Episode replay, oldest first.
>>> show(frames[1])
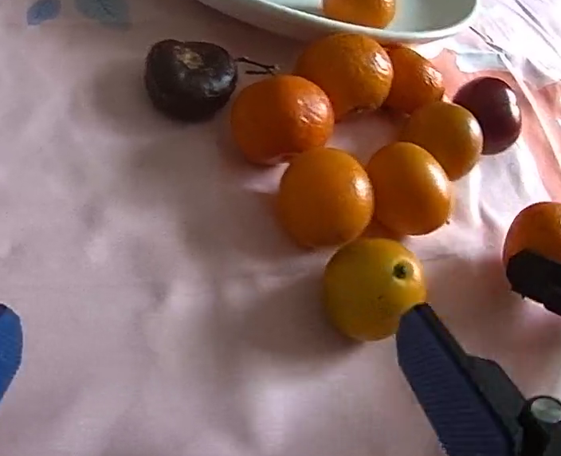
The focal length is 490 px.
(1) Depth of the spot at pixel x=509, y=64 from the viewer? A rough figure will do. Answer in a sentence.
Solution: The depth of the spot at pixel x=509, y=64 is 12 inches.
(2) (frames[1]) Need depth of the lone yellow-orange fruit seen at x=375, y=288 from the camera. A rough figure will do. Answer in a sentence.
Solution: The estimated depth of the lone yellow-orange fruit seen at x=375, y=288 from the camera is 6 inches.
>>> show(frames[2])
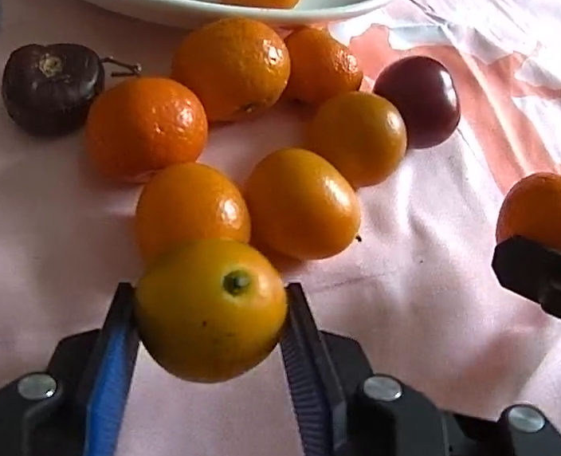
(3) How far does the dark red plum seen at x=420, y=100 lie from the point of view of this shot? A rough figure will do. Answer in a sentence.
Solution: Along the camera's viewing axis, the dark red plum seen at x=420, y=100 is 7 inches out.
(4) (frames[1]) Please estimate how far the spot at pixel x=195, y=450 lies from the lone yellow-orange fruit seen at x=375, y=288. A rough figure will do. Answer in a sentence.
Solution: The distance from the spot at pixel x=195, y=450 to the lone yellow-orange fruit seen at x=375, y=288 is 3 inches.
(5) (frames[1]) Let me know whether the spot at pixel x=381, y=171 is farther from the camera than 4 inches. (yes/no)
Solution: yes
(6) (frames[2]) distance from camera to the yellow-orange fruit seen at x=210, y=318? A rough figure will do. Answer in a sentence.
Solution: The estimated depth of the yellow-orange fruit seen at x=210, y=318 from the camera is 4 inches.
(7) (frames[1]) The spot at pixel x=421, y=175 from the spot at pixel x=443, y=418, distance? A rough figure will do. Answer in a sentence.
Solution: Between the spot at pixel x=421, y=175 and the spot at pixel x=443, y=418, the distance is 4 inches.
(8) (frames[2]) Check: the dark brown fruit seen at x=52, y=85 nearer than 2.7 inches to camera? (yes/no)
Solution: no
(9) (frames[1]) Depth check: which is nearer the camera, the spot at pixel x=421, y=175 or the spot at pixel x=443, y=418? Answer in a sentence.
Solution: Between the spot at pixel x=421, y=175 and the spot at pixel x=443, y=418, the lens is nearest to the spot at pixel x=443, y=418.
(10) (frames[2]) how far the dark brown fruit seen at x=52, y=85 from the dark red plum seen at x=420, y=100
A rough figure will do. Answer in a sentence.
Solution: Measured in 3D, the distance from the dark brown fruit seen at x=52, y=85 to the dark red plum seen at x=420, y=100 is 6 inches.
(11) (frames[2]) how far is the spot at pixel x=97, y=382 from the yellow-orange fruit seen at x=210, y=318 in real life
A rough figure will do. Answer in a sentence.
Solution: The distance from the yellow-orange fruit seen at x=210, y=318 to the spot at pixel x=97, y=382 is 1 inch.
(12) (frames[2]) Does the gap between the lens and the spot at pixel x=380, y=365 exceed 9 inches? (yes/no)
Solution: no
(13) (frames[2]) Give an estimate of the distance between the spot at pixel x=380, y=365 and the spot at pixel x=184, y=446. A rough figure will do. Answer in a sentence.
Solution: The spot at pixel x=380, y=365 and the spot at pixel x=184, y=446 sit about 3 inches from each other.
